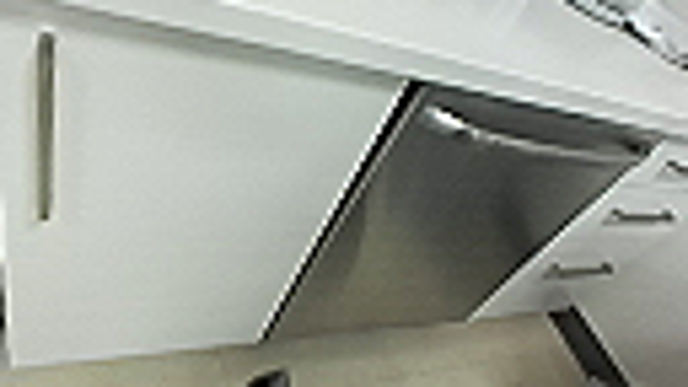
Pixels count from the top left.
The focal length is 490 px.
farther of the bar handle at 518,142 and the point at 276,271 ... the point at 276,271
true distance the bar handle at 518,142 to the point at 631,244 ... 87.4 cm
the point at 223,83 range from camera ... 57.6 cm
